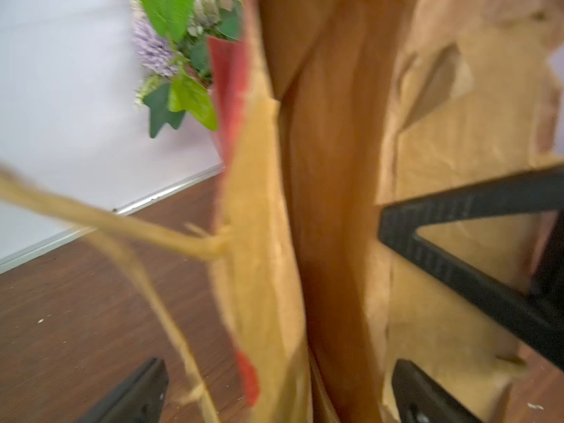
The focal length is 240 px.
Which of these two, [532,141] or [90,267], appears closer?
[532,141]

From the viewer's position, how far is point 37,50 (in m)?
0.32

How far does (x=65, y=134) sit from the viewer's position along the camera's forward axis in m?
0.38

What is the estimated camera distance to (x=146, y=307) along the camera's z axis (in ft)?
1.21

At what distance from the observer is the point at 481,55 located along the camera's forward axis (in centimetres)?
7.7

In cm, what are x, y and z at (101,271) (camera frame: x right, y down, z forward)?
(-32.1, 10.0, 40.7)

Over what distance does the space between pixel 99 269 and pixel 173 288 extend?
14.7cm

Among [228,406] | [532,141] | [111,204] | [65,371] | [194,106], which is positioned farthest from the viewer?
[111,204]

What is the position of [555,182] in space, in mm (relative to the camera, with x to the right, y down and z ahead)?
(76, -8, 68)

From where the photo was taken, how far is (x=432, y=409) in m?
0.06

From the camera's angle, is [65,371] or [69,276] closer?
[65,371]

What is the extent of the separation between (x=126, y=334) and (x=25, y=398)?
5.32 inches

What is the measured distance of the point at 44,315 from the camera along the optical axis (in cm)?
36.2

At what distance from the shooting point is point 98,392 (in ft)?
0.98

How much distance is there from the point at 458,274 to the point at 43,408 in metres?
0.48

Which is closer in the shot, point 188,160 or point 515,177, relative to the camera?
point 515,177

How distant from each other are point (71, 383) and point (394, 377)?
43.4 centimetres

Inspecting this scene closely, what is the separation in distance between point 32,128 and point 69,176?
0.09 metres

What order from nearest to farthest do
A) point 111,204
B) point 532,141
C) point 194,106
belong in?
point 532,141 < point 194,106 < point 111,204

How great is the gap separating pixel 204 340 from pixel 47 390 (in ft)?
0.71

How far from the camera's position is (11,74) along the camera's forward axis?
1.052 ft

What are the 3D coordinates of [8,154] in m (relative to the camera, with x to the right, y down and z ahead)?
(-0.425, -0.083, 0.358)

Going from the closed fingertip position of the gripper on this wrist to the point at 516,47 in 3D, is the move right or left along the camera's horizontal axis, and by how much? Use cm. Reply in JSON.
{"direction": "right", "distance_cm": 7.1}

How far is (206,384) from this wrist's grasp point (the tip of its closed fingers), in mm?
284

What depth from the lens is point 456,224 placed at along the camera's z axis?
3.57 inches

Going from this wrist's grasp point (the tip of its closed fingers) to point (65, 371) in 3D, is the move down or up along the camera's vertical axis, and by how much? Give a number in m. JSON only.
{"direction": "down", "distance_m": 0.156}

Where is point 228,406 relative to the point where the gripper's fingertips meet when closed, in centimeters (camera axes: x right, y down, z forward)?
(-6.6, 17.9, 19.7)
